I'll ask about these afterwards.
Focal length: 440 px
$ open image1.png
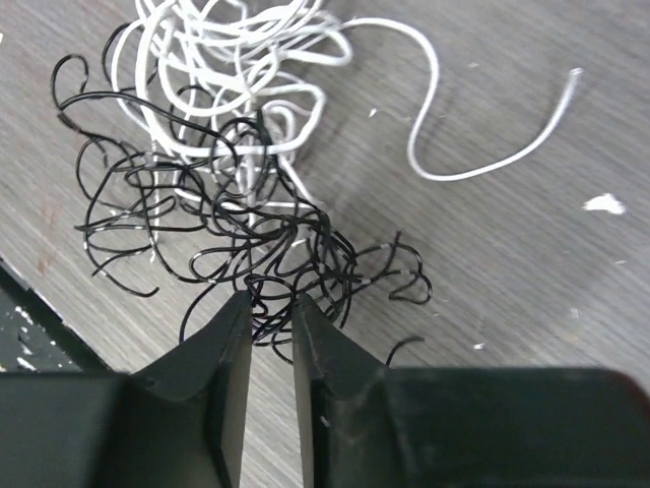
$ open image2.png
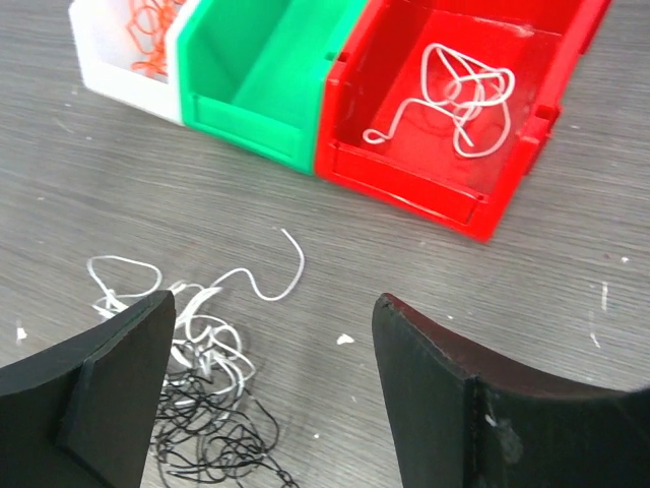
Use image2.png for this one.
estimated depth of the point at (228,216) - 34.0 centimetres
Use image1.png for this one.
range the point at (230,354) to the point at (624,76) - 14.8 centimetres
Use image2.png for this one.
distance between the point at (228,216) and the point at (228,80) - 11.3 centimetres
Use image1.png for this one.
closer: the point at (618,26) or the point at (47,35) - The point at (618,26)
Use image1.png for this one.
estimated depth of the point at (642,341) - 15.6 centimetres
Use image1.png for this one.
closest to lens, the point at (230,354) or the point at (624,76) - The point at (230,354)
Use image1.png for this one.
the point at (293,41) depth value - 16.5 centimetres
